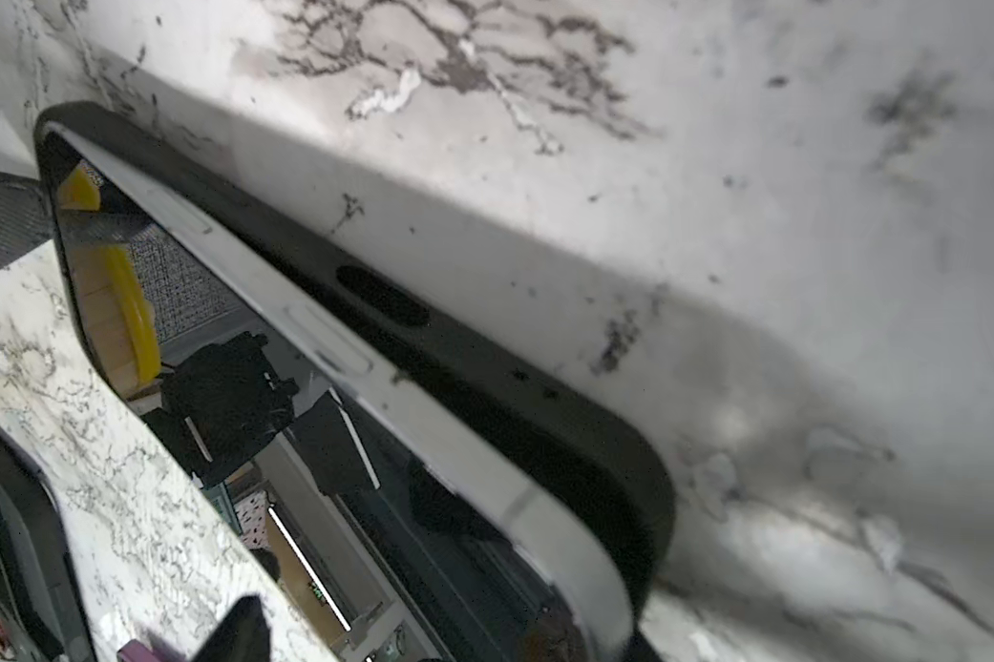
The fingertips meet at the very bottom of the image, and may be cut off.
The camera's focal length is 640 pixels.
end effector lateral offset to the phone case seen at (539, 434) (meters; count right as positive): 0.016
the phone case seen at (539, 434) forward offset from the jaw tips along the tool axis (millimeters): 6
